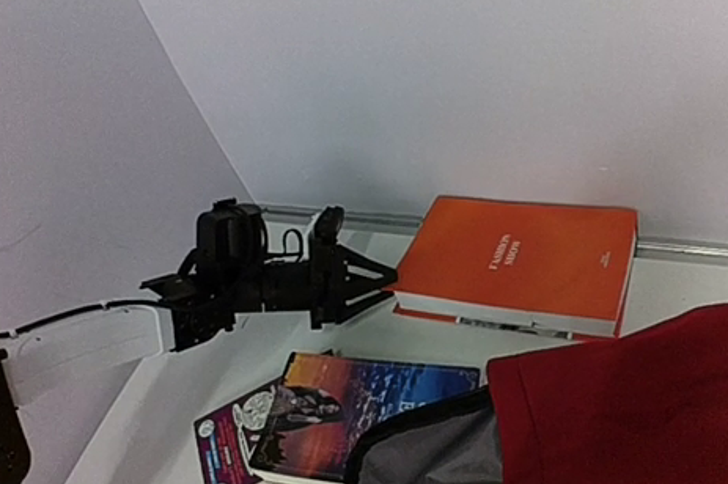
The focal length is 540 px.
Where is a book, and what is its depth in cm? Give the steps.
Pixel: (525, 267)
Edge pixels: (403, 260), (629, 274)
Apparent size = sqrt((629 - 403)^2 + (274 - 260)^2) = 226 px
Physical size ≈ 27.0 cm
Distance = focal length * physical size / apparent size = 540 * 27.0 / 226 = 64.5 cm
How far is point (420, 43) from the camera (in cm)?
57.1
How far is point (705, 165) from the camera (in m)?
0.544
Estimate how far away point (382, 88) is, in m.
0.640
